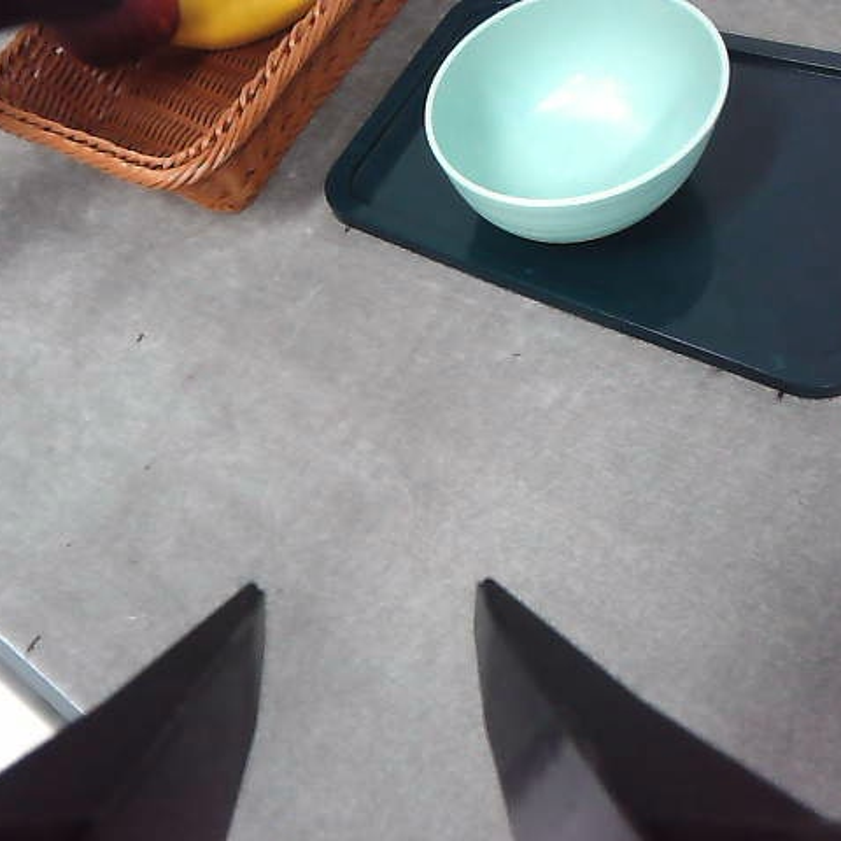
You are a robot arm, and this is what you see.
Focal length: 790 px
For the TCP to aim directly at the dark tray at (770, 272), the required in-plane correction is 16.4cm right and 1.0cm up.
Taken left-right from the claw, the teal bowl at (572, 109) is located 9.8cm right.
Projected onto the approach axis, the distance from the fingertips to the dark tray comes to 21.9cm.
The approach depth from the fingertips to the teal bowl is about 30.3cm.
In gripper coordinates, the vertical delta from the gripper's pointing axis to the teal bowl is 7.3cm up.
